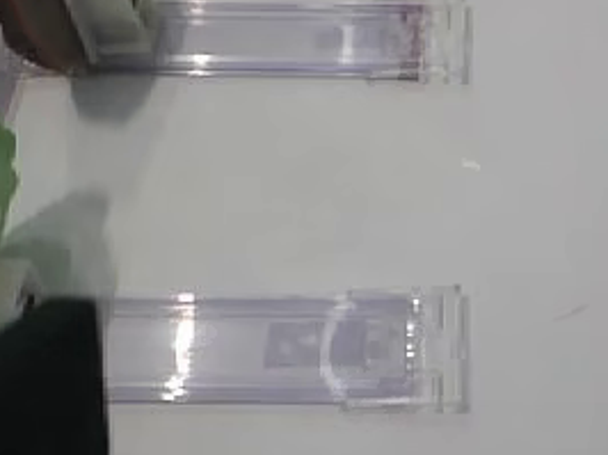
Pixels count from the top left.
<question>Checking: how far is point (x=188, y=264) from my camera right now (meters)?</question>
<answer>~0.372 m</answer>
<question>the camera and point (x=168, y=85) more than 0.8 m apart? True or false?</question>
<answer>false</answer>
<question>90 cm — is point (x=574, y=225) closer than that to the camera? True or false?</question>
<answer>true</answer>
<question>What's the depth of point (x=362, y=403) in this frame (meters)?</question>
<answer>~0.339 m</answer>
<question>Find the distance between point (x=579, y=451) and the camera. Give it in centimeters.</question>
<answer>~32.2 cm</answer>
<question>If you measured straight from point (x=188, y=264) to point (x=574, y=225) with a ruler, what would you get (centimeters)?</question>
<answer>~12.8 cm</answer>
